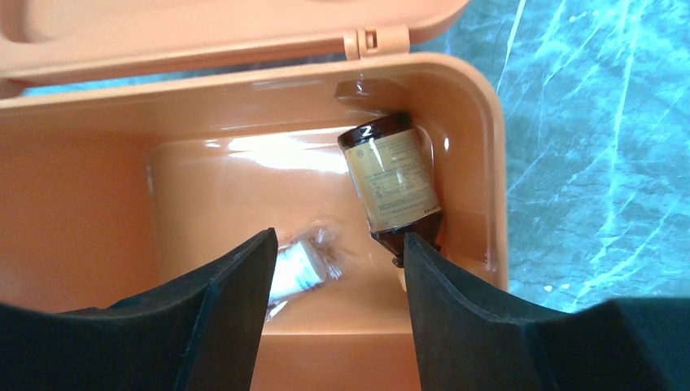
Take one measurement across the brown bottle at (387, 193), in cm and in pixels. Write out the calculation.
Real size ≈ 3.9 cm
Edge pixels: (363, 202), (431, 178)
Size in the image = √((431 − 363)² + (202 − 178)²) = 72 px
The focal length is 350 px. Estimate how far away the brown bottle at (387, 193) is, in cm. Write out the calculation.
Depth = focal length × real size / size in the image = 350 × 3.9 / 72 = 19.0 cm
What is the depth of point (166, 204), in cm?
25.2
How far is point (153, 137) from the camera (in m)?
0.234
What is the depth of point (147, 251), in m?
0.249
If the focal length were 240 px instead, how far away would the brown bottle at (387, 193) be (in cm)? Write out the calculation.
Depth = focal length × real size / size in the image = 240 × 3.9 / 72 = 13.0 cm
